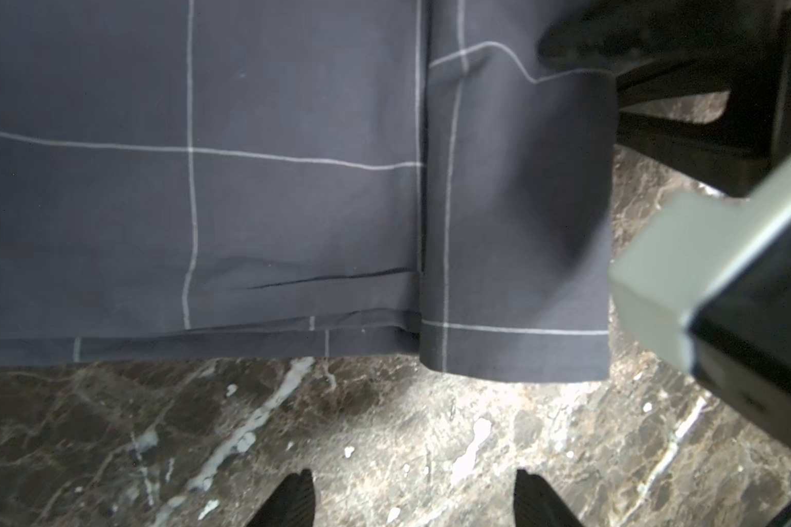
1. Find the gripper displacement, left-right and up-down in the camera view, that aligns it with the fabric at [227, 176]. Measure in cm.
Go 6.4 centimeters to the left and 7.0 centimeters up.
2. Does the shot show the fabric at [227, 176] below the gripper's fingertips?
No.
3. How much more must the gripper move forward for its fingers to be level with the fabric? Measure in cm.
5.5 centimeters ahead.
